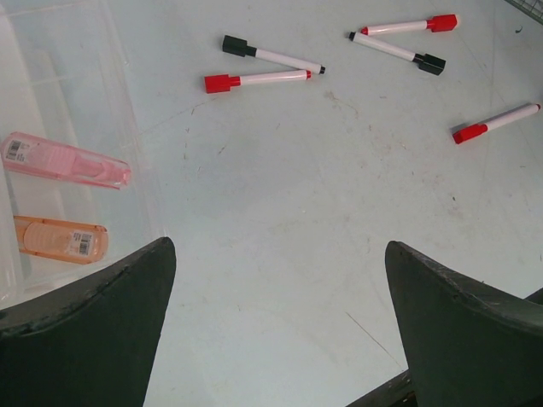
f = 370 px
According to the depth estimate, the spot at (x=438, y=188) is 0.364m from the camera.
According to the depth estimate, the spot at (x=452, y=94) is 0.383m from the camera.
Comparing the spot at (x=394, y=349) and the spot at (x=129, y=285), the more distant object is the spot at (x=394, y=349).
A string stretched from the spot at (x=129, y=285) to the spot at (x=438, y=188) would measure 0.334m.
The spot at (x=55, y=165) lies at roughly 0.248m from the camera.
